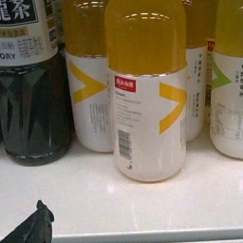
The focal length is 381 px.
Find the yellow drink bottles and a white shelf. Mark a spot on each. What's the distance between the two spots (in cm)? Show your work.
Yellow drink bottles: at (146, 66), depth ≈ 28.0 cm
White shelf: at (240, 227), depth ≈ 29.0 cm
Difference across the image ≈ 14.0 cm
Depth difference = 29.0 - 28.0 = 1.0 cm
Total distance = √(difference across the image² + depth difference²) = √(14.0² + 1.0²) = 14.0 cm
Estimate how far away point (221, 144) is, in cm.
36.2
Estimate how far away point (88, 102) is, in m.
0.340
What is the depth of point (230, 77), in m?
0.327
